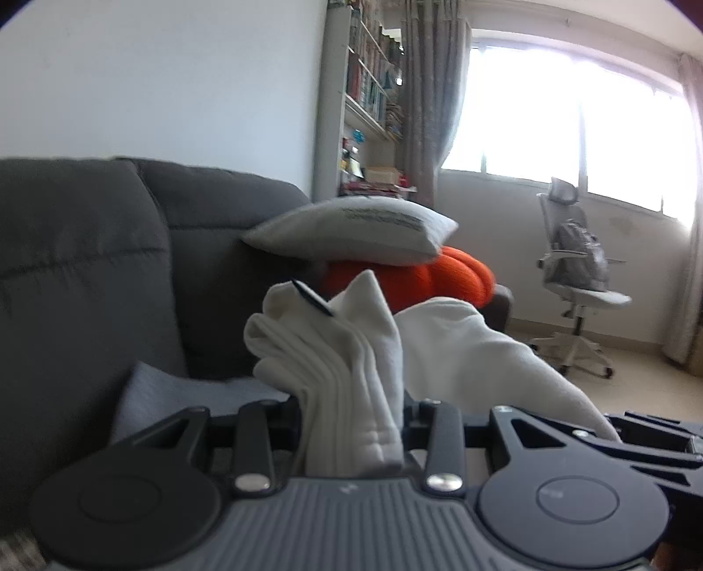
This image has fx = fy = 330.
Depth check: which is nearer the camera, the surface at 418,226 or the dark grey sofa at 88,264?
Answer: dark grey sofa at 88,264
Measure how far the dark grey sofa at 88,264 and the surface at 147,254 are from each other. Report lengths in cm.
Answer: 10.4
From this vantage point, how far off is the white garment at 333,352? Report lengths in cm.
Answer: 11.4
Can you tell how far the surface at 462,279 is from the camera? Report lengths in cm.
Answer: 58.5
Okay, the surface at 280,355 versus the surface at 501,389: which one's closer to the camera?
Answer: surface at 280,355
Please compute the straight-line distance between the white garment at 333,352 and the surface at 462,279. Report lengths in cm.
Answer: 52.3
Checking: how far is the surface at 484,344 from the surface at 501,389? Report lengths in cm.
Answer: 3.0
Give me the range from the camera to the surface at 147,254. Report lengths in cm.
Answer: 42.2
